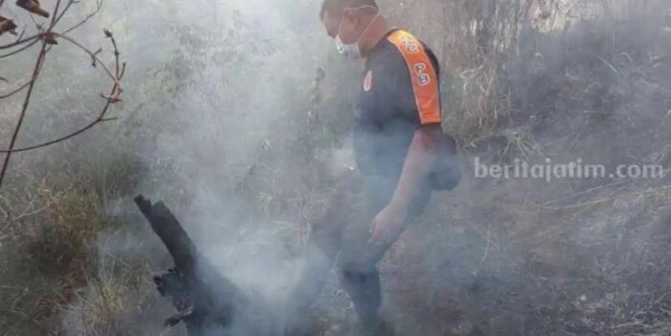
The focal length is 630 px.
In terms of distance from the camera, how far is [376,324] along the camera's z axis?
3.31m

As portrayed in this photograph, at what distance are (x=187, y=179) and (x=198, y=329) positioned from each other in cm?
148

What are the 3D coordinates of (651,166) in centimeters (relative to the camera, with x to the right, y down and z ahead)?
(211, -1, 420)

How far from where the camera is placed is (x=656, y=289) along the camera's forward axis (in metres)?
3.43

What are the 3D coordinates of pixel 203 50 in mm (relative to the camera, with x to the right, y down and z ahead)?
(-1031, -919, 4922)

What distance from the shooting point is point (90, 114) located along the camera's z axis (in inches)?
189

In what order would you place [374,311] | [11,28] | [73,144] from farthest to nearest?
[73,144], [374,311], [11,28]

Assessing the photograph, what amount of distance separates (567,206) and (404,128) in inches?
73.5

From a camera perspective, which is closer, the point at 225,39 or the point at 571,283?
the point at 571,283

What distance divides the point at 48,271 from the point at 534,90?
146 inches

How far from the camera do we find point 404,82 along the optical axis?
105 inches

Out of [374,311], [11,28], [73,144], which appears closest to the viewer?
[11,28]

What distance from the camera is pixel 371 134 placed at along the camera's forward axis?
2936mm

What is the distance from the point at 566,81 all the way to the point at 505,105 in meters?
0.58

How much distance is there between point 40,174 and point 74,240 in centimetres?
78

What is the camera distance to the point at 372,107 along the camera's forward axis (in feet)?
9.32

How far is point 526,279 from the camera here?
12.3ft

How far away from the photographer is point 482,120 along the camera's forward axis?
15.8 feet

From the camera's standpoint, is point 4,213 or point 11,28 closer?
point 11,28

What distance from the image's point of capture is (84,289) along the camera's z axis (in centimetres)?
356

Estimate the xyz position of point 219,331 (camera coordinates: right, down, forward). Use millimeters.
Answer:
(-573, 811, 3121)

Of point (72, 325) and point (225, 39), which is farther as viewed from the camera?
point (225, 39)

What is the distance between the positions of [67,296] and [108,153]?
1.13 m
